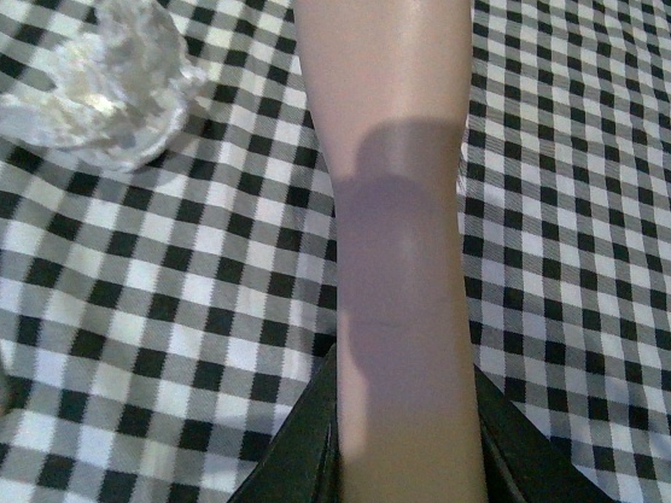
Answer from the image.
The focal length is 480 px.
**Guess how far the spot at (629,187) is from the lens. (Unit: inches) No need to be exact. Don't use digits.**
ten inches

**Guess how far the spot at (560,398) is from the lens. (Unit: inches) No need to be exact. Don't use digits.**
eight inches

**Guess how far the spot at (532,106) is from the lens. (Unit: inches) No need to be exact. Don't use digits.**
ten inches

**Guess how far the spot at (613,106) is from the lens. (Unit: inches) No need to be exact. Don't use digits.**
eleven inches

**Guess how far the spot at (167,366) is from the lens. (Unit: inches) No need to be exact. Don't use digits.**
seven inches

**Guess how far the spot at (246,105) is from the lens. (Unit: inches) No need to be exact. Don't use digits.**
nine inches

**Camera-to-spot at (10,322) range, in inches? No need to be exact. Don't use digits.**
six inches

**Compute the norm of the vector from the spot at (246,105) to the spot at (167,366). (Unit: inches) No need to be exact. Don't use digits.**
five inches

